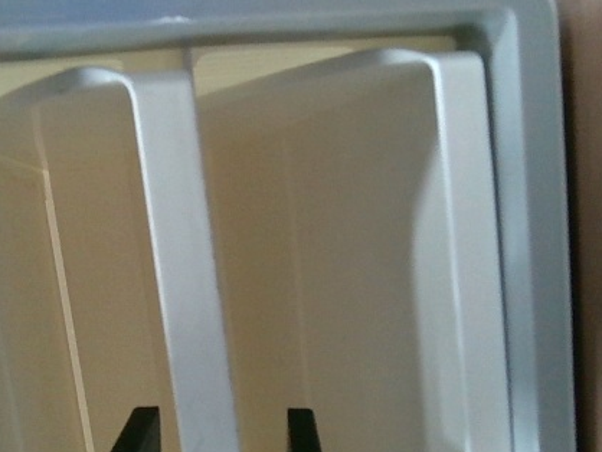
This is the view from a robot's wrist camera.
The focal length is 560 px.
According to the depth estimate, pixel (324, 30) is 11.4 cm from the camera.
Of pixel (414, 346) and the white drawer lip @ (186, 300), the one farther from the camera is pixel (414, 346).
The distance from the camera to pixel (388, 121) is 18.2 cm.
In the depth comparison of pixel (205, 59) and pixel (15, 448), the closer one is pixel (205, 59).
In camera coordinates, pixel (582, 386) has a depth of 13.8 cm.
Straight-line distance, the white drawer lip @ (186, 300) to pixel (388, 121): 10.2 cm.
